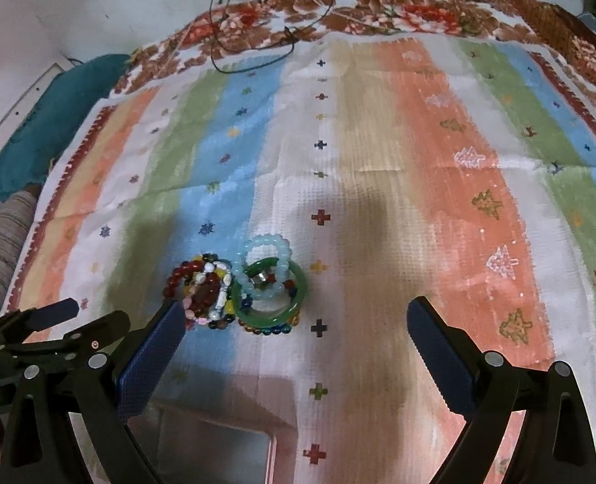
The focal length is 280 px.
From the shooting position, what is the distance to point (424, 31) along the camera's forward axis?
45.6 cm

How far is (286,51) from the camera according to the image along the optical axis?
0.510 meters

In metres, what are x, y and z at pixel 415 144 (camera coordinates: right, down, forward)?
(0.145, -0.119, 0.309)

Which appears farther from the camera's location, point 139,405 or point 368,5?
point 368,5

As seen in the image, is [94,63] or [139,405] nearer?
[139,405]

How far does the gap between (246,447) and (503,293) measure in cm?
25.0

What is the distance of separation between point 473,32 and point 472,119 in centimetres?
38.0

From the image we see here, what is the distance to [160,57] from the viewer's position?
25.82 inches

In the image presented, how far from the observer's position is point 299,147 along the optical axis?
1.141ft

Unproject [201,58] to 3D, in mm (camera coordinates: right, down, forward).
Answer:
(-262, -486, 595)

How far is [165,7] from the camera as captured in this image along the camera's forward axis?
606 mm

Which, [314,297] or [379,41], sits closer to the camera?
[314,297]

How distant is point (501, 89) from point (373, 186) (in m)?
0.345

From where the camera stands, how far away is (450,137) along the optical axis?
304 millimetres

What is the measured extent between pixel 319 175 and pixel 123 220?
296mm

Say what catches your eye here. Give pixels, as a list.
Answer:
- thin black cord (252, 53)

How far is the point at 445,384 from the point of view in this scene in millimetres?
76

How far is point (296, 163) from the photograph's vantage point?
0.334 metres
